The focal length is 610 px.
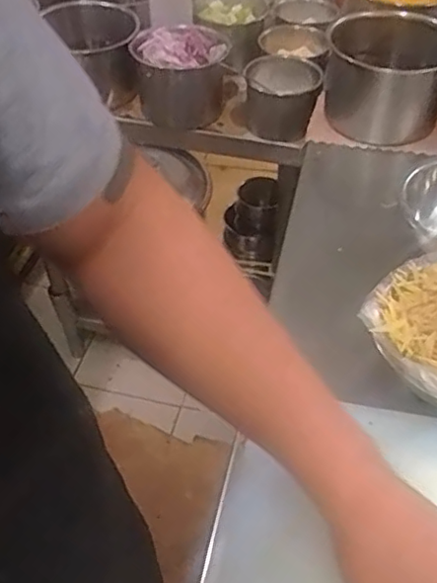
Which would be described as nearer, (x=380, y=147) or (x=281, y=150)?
(x=380, y=147)

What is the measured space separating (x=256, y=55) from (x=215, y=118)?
0.447 feet

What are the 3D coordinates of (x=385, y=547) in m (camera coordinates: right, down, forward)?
(0.093, 0.144, 0.333)

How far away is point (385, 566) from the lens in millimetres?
332

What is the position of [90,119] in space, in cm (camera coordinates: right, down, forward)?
(-6.7, -8.9, 32.4)

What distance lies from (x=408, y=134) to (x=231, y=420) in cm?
58.2

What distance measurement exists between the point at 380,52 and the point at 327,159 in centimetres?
16.3

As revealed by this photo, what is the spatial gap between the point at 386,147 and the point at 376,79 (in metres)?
0.088

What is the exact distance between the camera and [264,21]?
3.662ft

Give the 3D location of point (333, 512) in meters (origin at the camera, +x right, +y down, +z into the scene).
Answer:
(0.067, 0.128, 0.345)

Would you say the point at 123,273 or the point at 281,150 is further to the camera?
the point at 281,150

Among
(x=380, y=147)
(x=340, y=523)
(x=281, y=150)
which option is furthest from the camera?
(x=281, y=150)

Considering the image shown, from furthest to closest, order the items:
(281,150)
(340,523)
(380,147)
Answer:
(281,150), (380,147), (340,523)

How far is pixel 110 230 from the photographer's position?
349 millimetres

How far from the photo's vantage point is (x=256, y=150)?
1.003 m

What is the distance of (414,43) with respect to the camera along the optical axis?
0.852 meters

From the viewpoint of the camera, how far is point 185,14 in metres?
1.035

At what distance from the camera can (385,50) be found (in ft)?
2.882

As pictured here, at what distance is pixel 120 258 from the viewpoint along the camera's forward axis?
13.87 inches

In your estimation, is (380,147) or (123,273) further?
(380,147)

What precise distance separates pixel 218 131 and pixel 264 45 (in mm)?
171

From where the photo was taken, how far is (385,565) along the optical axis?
1.089 ft

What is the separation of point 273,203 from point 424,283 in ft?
1.572
